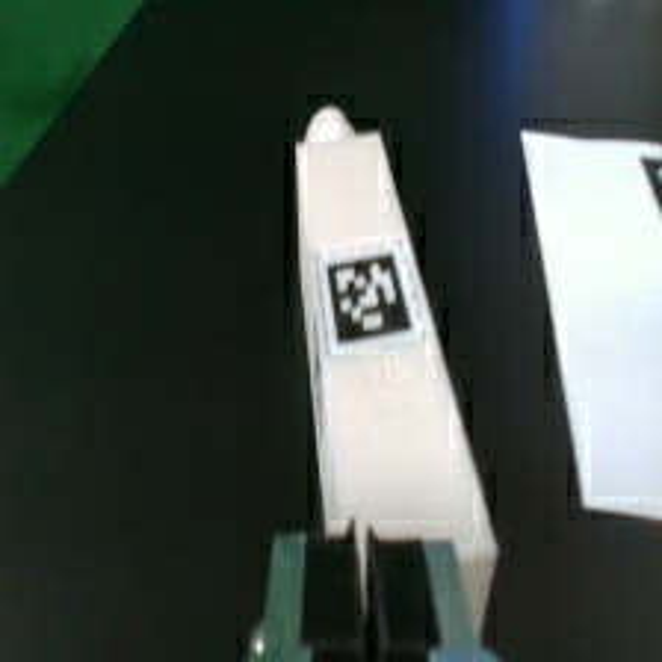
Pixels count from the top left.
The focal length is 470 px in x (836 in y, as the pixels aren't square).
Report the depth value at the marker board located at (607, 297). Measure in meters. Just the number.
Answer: 0.175
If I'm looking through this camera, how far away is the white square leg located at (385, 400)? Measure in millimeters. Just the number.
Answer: 111
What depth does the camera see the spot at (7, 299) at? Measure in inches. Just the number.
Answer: 7.0
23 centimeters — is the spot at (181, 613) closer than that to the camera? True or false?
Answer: True
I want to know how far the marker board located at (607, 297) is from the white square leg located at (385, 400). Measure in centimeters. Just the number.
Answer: 11.2
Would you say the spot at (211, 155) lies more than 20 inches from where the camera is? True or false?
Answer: False
